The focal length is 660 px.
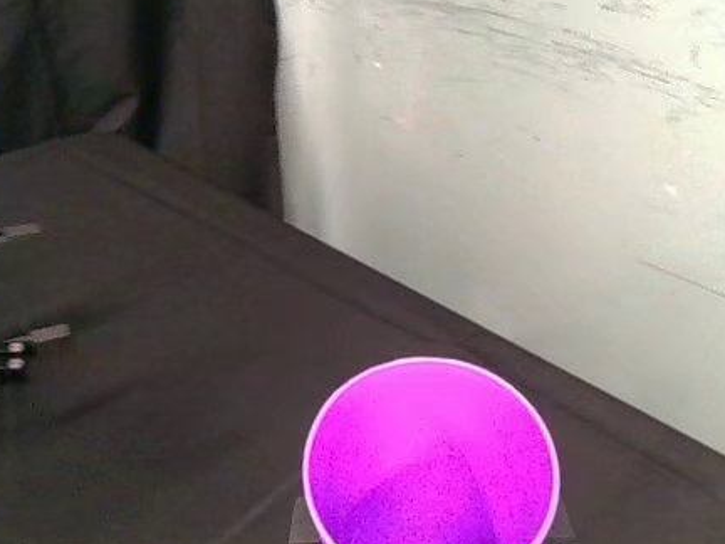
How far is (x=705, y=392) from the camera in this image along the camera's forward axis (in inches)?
27.52

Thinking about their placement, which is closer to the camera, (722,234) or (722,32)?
(722,32)

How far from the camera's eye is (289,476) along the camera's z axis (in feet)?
1.351

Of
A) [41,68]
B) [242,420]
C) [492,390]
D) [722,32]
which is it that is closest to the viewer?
[492,390]

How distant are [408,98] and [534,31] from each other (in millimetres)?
202

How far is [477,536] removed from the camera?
0.619 ft

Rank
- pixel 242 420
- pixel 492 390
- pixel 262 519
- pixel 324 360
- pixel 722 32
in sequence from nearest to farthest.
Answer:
pixel 492 390 < pixel 262 519 < pixel 242 420 < pixel 324 360 < pixel 722 32

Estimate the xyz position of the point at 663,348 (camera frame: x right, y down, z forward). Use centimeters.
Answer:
(33.4, 8.5, 71.6)

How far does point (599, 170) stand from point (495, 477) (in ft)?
1.907

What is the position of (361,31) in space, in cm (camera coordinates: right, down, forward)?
(0.0, -30.7, 85.9)

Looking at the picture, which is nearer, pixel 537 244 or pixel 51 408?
pixel 51 408

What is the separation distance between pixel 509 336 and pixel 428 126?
0.296 m

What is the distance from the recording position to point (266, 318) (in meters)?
0.541

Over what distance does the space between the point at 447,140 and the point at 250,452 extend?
0.521 metres

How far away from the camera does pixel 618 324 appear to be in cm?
74.7

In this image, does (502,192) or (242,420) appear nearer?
(242,420)

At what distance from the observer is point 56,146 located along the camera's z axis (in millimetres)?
809

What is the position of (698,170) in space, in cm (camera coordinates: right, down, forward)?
(31.8, -9.6, 61.7)

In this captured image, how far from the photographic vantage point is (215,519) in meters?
0.385

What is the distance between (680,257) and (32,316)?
1.988 ft

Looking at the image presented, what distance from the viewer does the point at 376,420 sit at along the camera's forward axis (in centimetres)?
17.7

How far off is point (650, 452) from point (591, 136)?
0.371 m

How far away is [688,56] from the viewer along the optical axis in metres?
0.586
